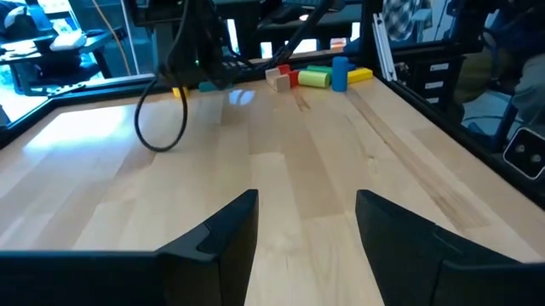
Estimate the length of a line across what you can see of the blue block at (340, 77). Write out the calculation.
Real size ~ 6.2 cm
Endpoints: (340, 57), (340, 91)
Size in pixels = 91 - 57 = 34 px
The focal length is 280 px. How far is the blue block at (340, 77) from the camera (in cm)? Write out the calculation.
Depth = focal length * real size / size in pixels = 280 * 6.2 / 34 = 51.1 cm
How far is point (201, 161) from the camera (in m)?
0.38
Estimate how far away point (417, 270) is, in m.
0.07
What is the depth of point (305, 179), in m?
0.33
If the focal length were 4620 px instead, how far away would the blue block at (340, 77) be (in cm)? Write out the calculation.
Depth = focal length * real size / size in pixels = 4620 * 6.2 / 34 = 842.5 cm
